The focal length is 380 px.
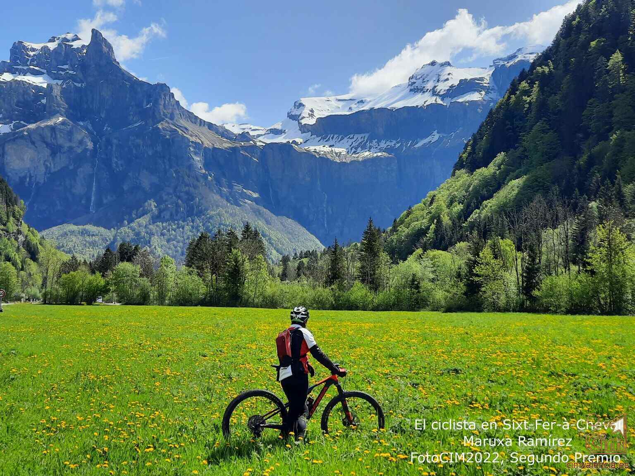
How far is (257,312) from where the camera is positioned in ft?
185

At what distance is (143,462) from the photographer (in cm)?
765

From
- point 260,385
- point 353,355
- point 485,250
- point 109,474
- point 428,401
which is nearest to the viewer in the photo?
point 109,474

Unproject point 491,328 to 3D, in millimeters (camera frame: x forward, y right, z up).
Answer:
(31734, 14510, -7556)

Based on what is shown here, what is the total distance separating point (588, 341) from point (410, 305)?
49.5 m

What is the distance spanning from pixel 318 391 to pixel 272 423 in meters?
3.72

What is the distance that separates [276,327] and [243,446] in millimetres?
26356

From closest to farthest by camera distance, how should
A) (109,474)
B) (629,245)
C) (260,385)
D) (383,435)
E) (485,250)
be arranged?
(109,474), (383,435), (260,385), (629,245), (485,250)

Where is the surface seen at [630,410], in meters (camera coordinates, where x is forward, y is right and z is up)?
(10.38, 8.53, -4.71)

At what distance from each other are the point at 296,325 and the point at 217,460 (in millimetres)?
3079

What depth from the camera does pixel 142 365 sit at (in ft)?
57.2

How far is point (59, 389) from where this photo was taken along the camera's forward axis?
13.2m

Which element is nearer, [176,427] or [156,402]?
[176,427]

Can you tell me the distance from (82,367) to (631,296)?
193 feet

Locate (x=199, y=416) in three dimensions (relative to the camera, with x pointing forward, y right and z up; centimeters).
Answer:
(1052, -327, -494)

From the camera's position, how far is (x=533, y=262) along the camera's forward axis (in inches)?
2621

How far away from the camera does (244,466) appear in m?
7.25

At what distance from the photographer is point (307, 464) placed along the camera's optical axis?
23.6ft

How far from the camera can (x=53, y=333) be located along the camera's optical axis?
97.7ft

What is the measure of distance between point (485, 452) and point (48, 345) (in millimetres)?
25461

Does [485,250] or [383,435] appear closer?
[383,435]

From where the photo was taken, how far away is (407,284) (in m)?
74.9

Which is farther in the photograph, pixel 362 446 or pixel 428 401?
pixel 428 401
